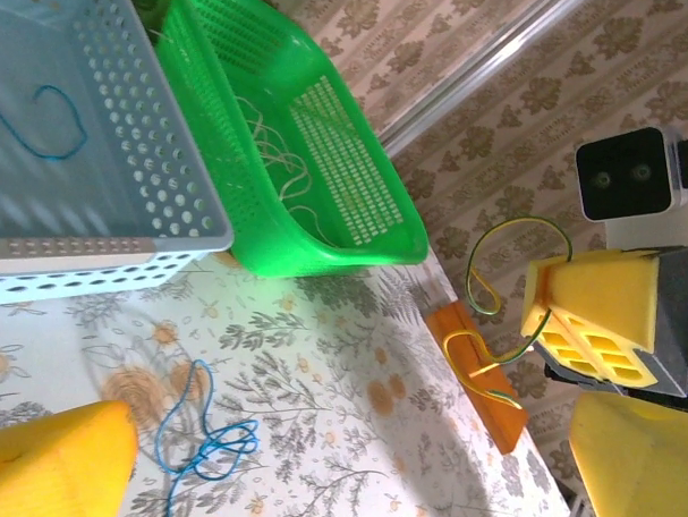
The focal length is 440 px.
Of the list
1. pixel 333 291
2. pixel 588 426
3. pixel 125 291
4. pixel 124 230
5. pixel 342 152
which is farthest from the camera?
pixel 342 152

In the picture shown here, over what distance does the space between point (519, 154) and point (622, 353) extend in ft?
2.310

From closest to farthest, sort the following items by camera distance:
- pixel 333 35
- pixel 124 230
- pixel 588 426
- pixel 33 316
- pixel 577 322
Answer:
pixel 588 426, pixel 577 322, pixel 33 316, pixel 124 230, pixel 333 35

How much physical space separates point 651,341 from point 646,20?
0.764 meters

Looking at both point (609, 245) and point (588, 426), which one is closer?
point (588, 426)

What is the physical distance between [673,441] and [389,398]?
42.5 cm

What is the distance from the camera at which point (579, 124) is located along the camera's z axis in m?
0.737

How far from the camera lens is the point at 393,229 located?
21.64 inches

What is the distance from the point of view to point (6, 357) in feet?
0.785

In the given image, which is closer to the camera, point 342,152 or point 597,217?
point 597,217

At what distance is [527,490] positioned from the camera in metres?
0.596

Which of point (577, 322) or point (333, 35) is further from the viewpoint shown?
point (333, 35)

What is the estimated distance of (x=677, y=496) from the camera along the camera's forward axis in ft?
0.206

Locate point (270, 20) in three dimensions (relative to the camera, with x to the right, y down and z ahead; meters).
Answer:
(-0.094, -0.303, 0.560)

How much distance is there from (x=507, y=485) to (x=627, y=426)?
577 millimetres

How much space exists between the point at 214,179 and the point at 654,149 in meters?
0.338

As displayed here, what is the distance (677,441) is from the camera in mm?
69

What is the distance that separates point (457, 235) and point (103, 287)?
0.684 m

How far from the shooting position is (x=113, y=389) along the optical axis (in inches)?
10.71

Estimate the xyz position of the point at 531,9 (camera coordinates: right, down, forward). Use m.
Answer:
(0.324, -0.431, 0.757)

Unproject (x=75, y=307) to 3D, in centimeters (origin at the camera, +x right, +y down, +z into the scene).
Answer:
(-17.3, 3.2, 28.1)

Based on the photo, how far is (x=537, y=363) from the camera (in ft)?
2.485

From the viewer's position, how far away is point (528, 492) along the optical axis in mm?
595
